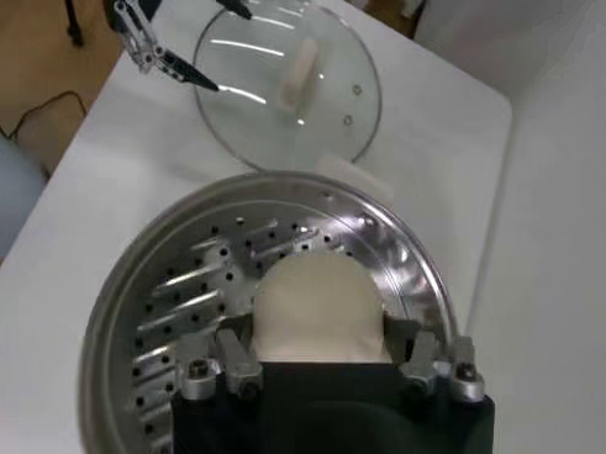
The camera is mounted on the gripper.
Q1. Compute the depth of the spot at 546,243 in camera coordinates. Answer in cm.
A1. 53.5 centimetres

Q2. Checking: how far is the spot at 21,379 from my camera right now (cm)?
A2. 42.8 centimetres

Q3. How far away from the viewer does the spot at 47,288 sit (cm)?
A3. 45.1 centimetres

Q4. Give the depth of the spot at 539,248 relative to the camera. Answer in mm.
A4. 544 millimetres

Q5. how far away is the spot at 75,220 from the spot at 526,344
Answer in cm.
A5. 56.8 centimetres

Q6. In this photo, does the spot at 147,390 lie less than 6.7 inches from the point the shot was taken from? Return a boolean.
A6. false

